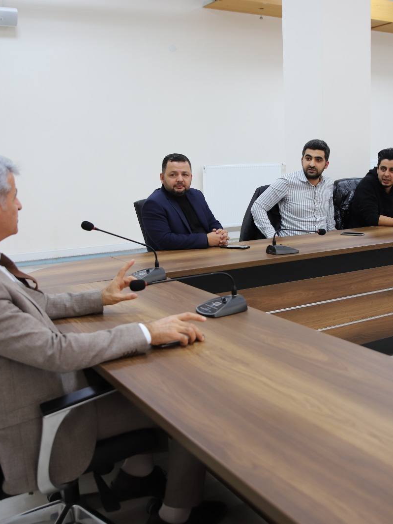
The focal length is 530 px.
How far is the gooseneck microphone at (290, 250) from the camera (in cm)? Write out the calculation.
Edge pixels: (272, 239), (326, 232)
True size parallel to the image plane ≈ 29.7 cm
Size in pixels = √((326 - 272)² + (239 - 232)²) = 54 px
Distance from the camera = focal length · true size / size in pixels = 530 · 29.7 / 54 = 291.5 cm
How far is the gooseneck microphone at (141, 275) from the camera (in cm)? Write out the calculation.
Edge pixels: (86, 220), (152, 284)
True size parallel to the image plane ≈ 40.7 cm
Size in pixels = √((152 - 86)² + (284 - 220)²) = 92 px
Distance from the camera = focal length · true size / size in pixels = 530 · 40.7 / 92 = 234.5 cm
